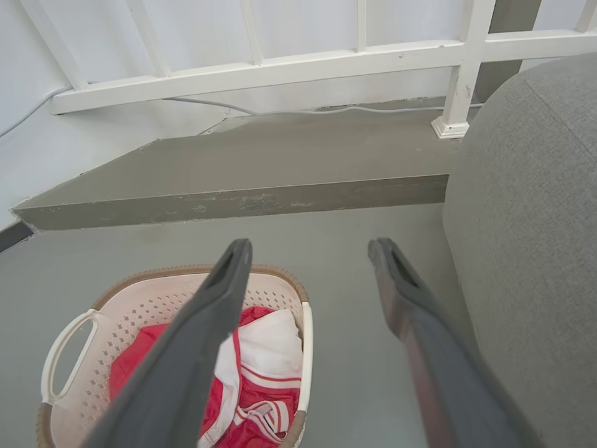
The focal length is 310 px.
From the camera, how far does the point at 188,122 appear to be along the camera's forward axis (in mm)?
861

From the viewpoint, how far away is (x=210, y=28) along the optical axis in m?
0.735

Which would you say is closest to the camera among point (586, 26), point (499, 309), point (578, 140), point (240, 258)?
point (240, 258)

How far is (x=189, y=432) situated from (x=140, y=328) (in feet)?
1.407

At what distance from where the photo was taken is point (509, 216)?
0.861 ft

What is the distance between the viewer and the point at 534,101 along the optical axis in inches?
10.49

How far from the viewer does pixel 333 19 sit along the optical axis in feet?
2.369

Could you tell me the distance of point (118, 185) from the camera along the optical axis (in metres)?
0.694

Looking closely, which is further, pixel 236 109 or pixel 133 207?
pixel 236 109

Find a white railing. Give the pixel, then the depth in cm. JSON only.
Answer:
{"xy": [276, 66], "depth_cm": 56.5}

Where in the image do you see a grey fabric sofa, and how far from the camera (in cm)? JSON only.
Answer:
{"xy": [574, 218], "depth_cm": 19.8}

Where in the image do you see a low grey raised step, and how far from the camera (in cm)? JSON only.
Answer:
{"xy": [276, 156], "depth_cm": 68.2}

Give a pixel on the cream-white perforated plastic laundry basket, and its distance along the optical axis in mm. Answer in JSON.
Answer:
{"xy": [152, 305], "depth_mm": 434}

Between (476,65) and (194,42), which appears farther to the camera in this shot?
(194,42)

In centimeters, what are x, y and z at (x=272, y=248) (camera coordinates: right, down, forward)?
(-4.8, 4.7, 58.9)

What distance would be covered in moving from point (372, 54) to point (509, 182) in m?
0.390

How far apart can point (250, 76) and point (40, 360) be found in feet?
2.025

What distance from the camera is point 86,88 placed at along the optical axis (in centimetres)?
62.2

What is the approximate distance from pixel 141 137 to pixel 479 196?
79.7cm

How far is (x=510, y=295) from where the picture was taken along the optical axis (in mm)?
257

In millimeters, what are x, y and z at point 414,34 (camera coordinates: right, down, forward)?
(287, -468, 735)
